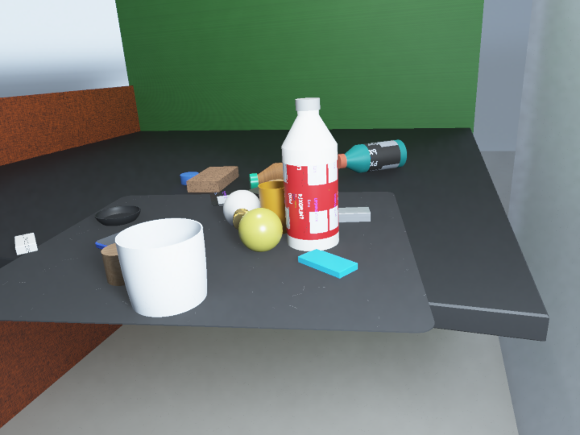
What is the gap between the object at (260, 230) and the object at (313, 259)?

0.038 m.

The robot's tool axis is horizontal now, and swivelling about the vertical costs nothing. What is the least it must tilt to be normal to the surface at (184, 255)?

1 degree.

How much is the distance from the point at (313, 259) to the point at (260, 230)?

0.075 m.

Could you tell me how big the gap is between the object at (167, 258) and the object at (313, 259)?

0.115 m.

